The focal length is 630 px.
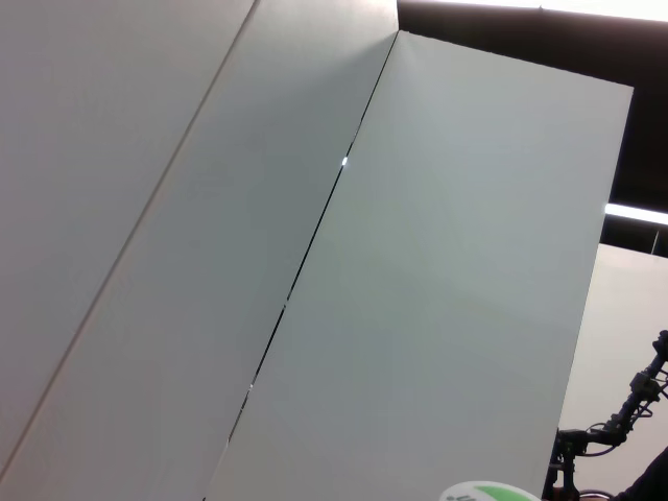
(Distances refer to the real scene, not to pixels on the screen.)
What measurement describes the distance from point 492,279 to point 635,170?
9.317 ft

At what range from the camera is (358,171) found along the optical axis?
37.93 inches

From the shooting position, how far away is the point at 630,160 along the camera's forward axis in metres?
3.284

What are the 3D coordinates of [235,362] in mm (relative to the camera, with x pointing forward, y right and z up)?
(793, -114, -137)

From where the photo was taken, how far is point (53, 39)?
0.402 m

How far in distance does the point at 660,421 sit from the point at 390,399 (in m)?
2.435

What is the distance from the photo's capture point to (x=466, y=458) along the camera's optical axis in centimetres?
80.3

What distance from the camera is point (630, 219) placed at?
3647 mm

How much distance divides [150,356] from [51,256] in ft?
0.600

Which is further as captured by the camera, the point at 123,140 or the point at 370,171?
the point at 370,171

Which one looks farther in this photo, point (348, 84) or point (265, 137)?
point (348, 84)

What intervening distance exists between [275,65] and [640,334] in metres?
2.616

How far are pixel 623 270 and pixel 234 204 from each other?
266.8 cm

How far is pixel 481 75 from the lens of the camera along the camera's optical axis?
3.274ft

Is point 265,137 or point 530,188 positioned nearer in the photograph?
point 265,137

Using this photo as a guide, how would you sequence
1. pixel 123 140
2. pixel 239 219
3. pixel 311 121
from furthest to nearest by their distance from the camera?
pixel 311 121 → pixel 239 219 → pixel 123 140

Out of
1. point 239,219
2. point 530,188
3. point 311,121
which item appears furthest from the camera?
point 530,188

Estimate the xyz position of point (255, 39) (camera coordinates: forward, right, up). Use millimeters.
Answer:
(622, -70, 209)

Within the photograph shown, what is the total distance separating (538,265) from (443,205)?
0.158 meters

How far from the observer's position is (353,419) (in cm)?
83.6

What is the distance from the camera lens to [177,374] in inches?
26.05

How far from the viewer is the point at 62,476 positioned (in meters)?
0.525

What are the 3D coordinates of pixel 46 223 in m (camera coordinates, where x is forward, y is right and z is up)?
(0.438, -0.192, 0.020)
